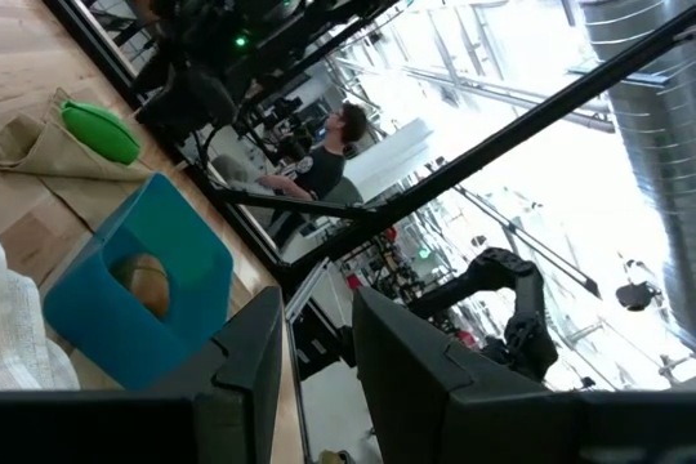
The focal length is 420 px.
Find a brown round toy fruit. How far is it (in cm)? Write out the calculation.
Pixel: (138, 272)
Edge pixels: (125, 257), (168, 300)
Span in the image = √((168 − 125)² + (300 − 257)²) = 61 px
Physical span ≈ 5.1 cm
Distance from the camera = focal length × physical span ÷ span in the image = 420 × 5.1 ÷ 61 = 35.1 cm
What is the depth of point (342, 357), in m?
0.935
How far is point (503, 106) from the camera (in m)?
3.743
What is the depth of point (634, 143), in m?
2.388
